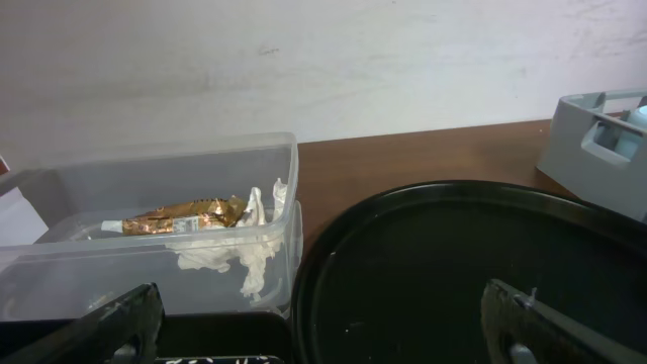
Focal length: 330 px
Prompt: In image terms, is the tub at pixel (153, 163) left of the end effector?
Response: Yes

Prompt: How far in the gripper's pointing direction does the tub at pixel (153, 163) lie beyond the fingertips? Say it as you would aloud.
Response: Thirty centimetres

